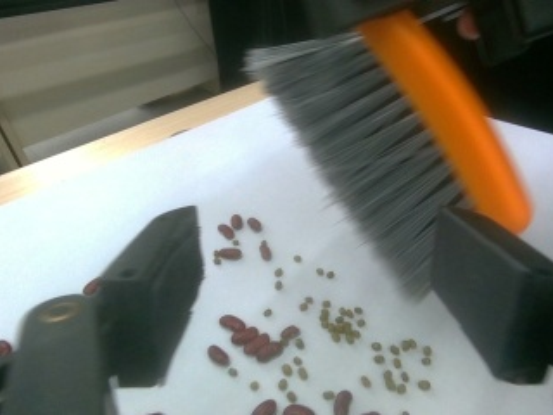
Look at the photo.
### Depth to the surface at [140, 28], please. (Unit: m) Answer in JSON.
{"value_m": 1.378}

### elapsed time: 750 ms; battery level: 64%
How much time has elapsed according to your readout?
The elapsed time is 750 ms.

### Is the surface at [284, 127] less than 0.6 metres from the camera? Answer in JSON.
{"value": true}

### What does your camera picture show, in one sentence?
It shows an orange and grey brush over a white surface with scattered red beans and small green ones, framed by dark gripper fingers.

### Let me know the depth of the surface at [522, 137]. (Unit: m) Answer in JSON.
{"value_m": 0.396}

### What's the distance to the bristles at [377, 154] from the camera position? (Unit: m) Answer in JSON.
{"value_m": 0.178}

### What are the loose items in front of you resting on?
A flat white surface

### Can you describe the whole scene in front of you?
A brush with grey bristles and an orange back is held above a white surface scattered with dark red beans and small green beans or seeds. Dark gripper fingers reach in from the left and right edges. A strip of light wood runs along the far edge of the surface, with a pale panelled object behind it.

